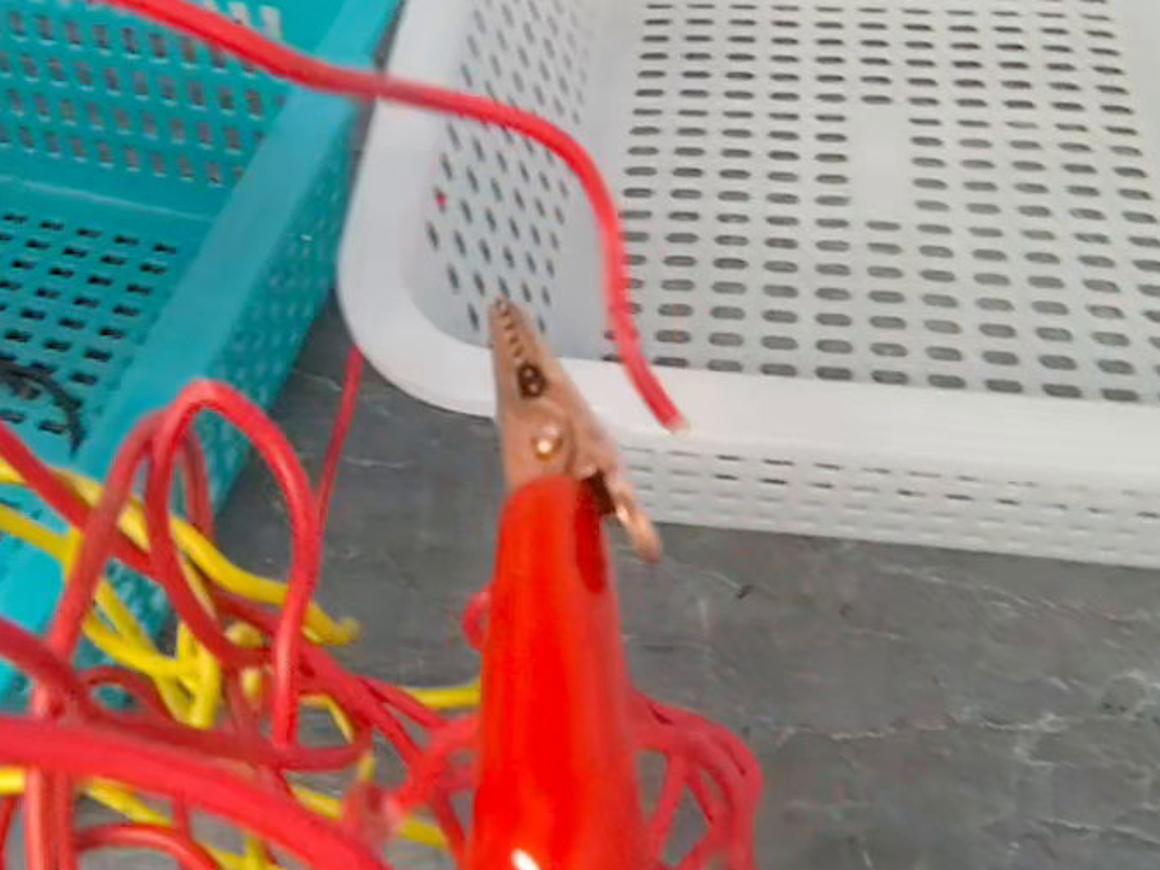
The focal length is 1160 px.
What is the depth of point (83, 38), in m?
0.373
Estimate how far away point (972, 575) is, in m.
0.307
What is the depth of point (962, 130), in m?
0.391
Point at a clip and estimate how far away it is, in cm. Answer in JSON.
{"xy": [556, 743], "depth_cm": 7.9}
